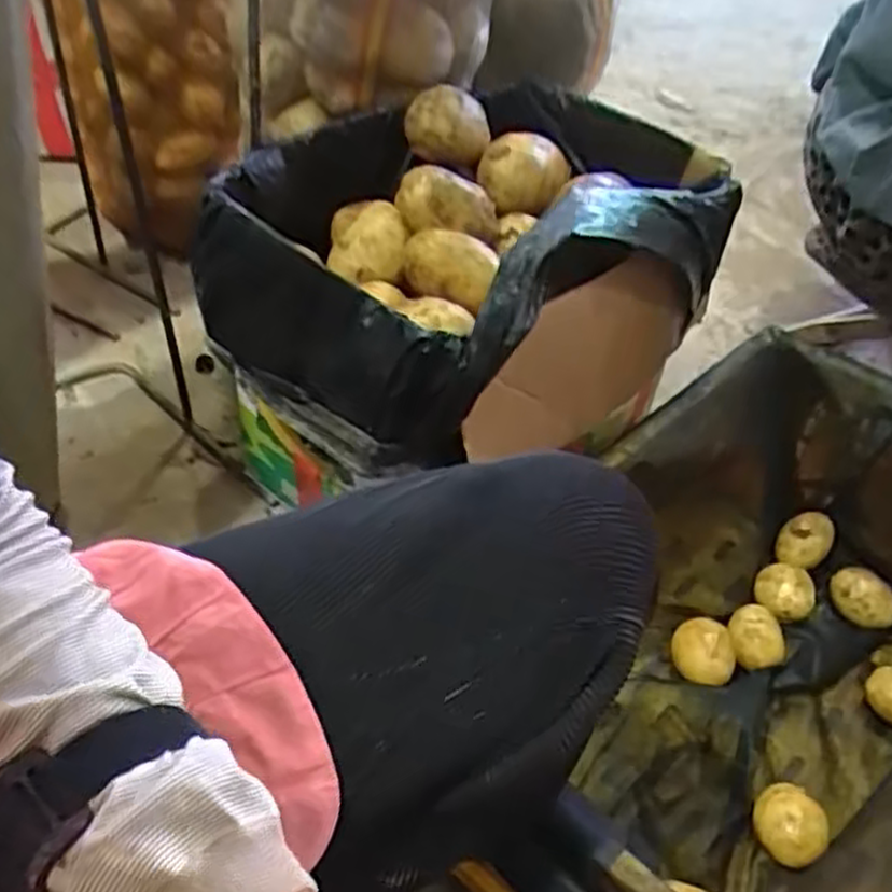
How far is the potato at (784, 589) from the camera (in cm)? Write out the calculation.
Edge pixels: (753, 592), (816, 592)
Real size ≈ 6.6 cm
Apparent size = 816 - 753 = 63 px
Focal length ≈ 860 px
Depth = focal length × real size / apparent size = 860 × 6.6 / 63 = 90.1 cm
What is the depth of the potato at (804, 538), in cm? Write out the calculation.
Edge pixels: (775, 540), (835, 539)
Real size ≈ 6.5 cm
Apparent size = √((835 - 775)² + (540 - 539)²) = 60 px
Depth = focal length × real size / apparent size = 860 × 6.5 / 60 = 93.2 cm
